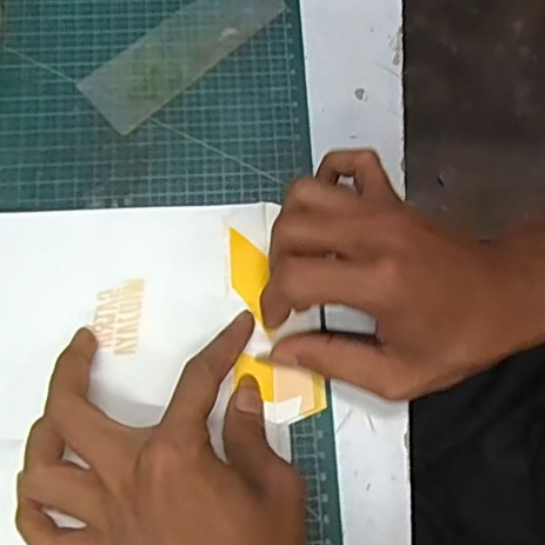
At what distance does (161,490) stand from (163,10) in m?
0.27

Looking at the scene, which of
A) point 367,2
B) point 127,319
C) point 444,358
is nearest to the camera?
point 444,358

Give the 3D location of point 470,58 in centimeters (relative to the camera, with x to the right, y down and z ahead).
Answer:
(33.3, -36.0, 111.3)

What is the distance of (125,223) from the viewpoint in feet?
1.18

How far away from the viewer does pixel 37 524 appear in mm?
307

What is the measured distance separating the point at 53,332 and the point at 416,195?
2.558 feet

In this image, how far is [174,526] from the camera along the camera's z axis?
0.886ft

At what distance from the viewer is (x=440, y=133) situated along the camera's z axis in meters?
1.08

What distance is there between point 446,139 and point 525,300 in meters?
0.82

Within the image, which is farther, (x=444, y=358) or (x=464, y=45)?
(x=464, y=45)

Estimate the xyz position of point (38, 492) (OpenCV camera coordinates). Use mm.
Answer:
(-101, 94, 299)

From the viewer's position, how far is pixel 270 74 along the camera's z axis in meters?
0.38

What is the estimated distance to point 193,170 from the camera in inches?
14.58

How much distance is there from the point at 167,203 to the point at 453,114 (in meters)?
0.84

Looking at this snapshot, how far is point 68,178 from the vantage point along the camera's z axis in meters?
0.37

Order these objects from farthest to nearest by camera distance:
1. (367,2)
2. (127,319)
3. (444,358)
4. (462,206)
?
(462,206), (367,2), (127,319), (444,358)

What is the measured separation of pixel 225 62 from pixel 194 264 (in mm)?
120

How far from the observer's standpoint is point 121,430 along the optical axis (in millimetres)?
304

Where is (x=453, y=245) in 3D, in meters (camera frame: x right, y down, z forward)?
(0.084, -0.013, 0.312)

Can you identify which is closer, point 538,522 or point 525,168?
point 538,522

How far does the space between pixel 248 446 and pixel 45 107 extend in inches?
8.55

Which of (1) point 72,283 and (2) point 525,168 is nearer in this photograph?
(1) point 72,283

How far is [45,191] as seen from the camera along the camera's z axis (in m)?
0.37
